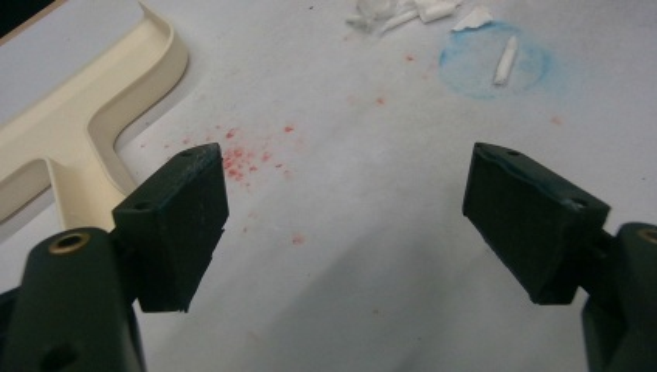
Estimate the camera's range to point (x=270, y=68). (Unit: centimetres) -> about 19 centimetres
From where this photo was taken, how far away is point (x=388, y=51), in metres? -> about 0.17 metres
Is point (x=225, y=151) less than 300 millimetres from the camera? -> yes
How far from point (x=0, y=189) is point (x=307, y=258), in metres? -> about 0.17 metres
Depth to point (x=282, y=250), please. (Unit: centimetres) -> about 13 centimetres
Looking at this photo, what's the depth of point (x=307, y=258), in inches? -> about 5 inches
